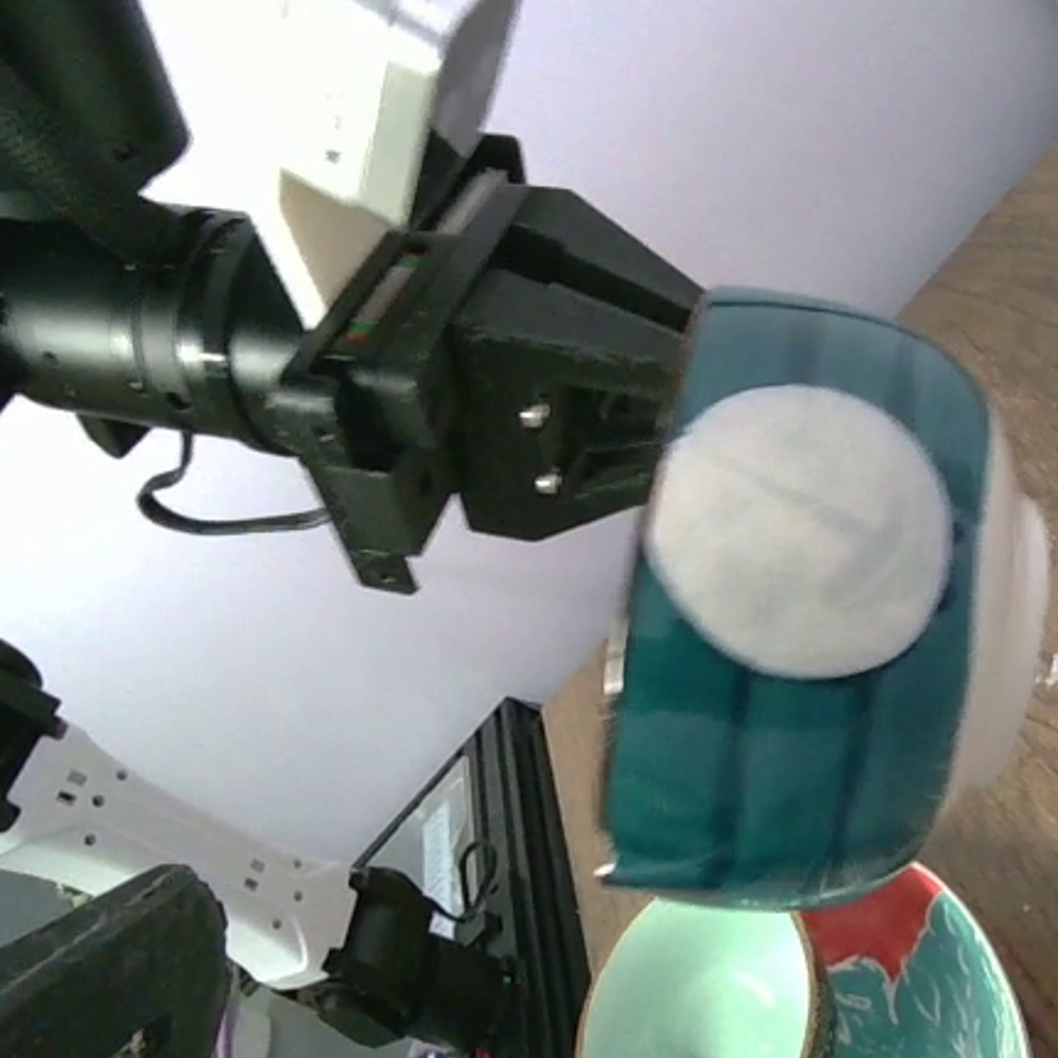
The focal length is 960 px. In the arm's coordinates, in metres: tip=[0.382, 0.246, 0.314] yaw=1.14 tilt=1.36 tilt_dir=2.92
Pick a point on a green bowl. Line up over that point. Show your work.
Green bowl: at (700, 1034)
Spot straight below the gripper: right of the image
Error right in the image ≈ -0.218 m
Error up in the image ≈ 0.123 m
Image right, in the arm's axes = (cos(yaw), sin(yaw)) = (cos(1.14), sin(1.14)) = (0.418, 0.909)
Image up, in the arm's axes = (-sin(yaw), cos(yaw)) = (-0.909, 0.418)
Move = error right * image right + error up * image up = -0.218 * (0.418, 0.909) + 0.123 * (-0.909, 0.418) = (-0.203, -0.147) m
Goal = tip + move = (0.382, 0.246) + (-0.203, -0.147) = (0.179, 0.099) m
Distance to move = sqrt((-0.203)^2 + (-0.147)^2) = 0.251 m
Lined up before the move (within 0.02 m)? 0.251 >= 0.02, so no
